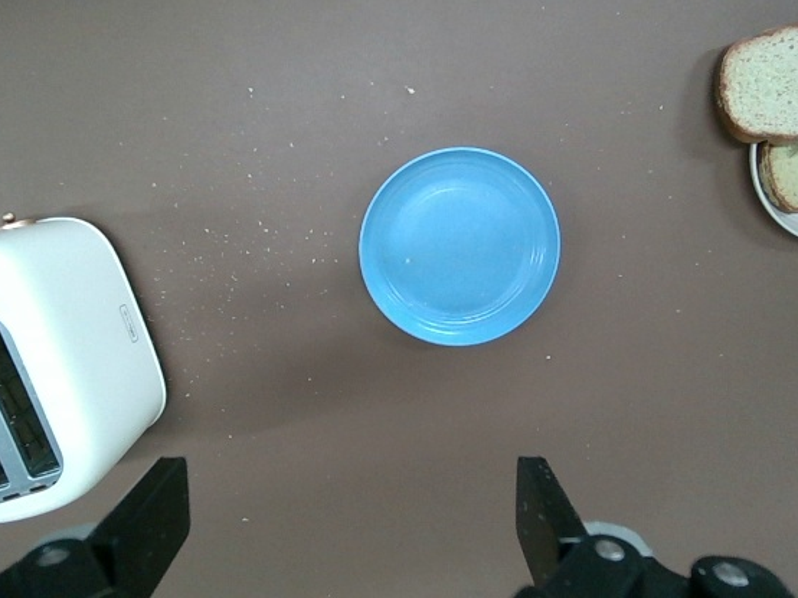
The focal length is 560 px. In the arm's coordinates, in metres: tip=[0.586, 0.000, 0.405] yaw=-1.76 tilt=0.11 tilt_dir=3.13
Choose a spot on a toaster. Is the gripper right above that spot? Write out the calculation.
Toaster: pixel (43, 378)
Spot straight below the gripper: (370, 242)
Offset right in the picture ≈ -0.244 m
Offset up in the picture ≈ -0.070 m
Picture right, in the arm's axes = (cos(yaw), sin(yaw)) = (cos(-1.76), sin(-1.76)) = (-0.188, -0.982)
Picture up, in the arm's axes = (-sin(yaw), cos(yaw)) = (0.982, -0.188)
Move = offset right · picture right + offset up · picture up = -0.244 · (-0.188, -0.982) + (-0.070) · (0.982, -0.188) = (-0.023, 0.253) m
New position = tip + move = (0.586, 0.000) + (-0.023, 0.253) = (0.563, 0.253) m
Length of the move = √((-0.023)² + 0.253²) = 0.254 m
Lined up (within 0.02 m)? 0.254 ≥ 0.02, so no
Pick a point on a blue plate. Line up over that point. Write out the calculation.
Blue plate: pixel (460, 238)
Spot straight below the gripper: (370, 242)
Offset right in the picture ≈ 0.090 m
Offset up in the picture ≈ 0.000 m
Picture right, in the arm's axes = (cos(yaw), sin(yaw)) = (cos(-1.76), sin(-1.76)) = (-0.188, -0.982)
Picture up, in the arm's axes = (-sin(yaw), cos(yaw)) = (0.982, -0.188)
Move = offset right · picture right + offset up · picture up = 0.090 · (-0.188, -0.982) + 0.000 · (0.982, -0.188) = (-0.017, -0.088) m
New position = tip + move = (0.586, 0.000) + (-0.017, -0.088) = (0.569, -0.088) m
Length of the move = √((-0.017)² + (-0.088)²) = 0.090 m
Lined up to begin with (within 0.02 m)? 0.090 ≥ 0.02, so no
